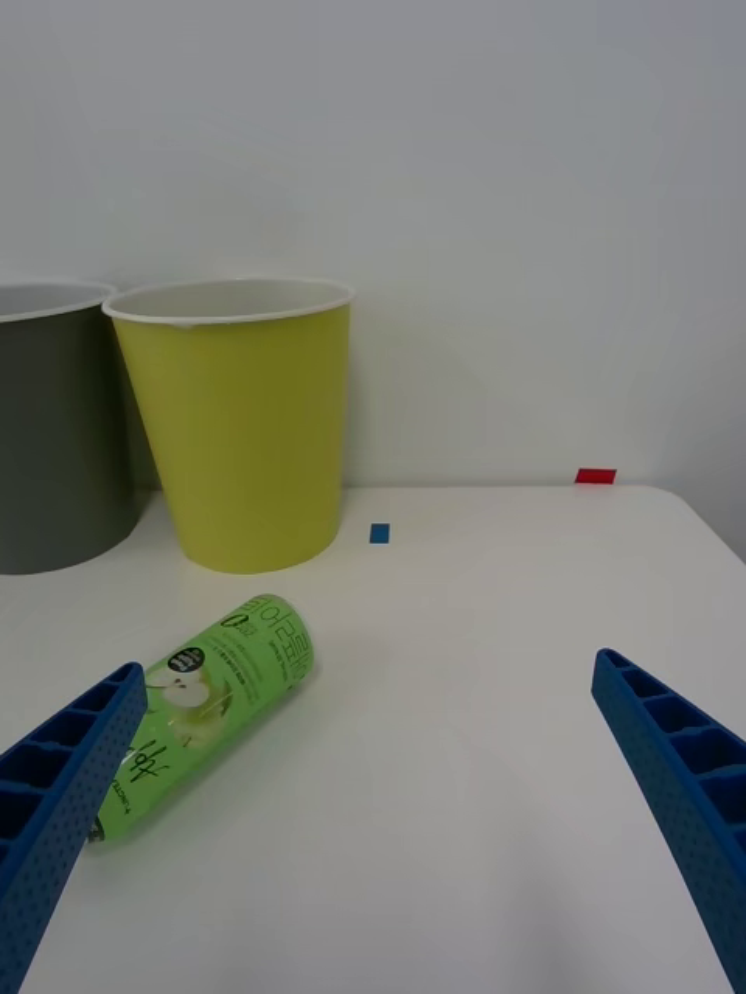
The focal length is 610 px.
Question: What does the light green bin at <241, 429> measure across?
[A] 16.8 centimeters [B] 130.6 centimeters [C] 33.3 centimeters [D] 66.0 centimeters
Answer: A

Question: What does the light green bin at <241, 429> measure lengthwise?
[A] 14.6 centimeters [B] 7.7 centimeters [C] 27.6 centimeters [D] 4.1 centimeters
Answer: C

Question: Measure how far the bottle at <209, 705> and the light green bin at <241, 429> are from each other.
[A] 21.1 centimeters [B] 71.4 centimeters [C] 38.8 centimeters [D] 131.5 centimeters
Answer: A

